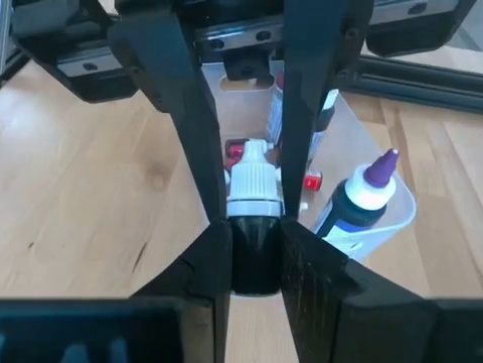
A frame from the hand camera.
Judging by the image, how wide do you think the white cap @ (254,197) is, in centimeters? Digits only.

1.4

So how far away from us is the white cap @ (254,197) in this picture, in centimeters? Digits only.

10.0

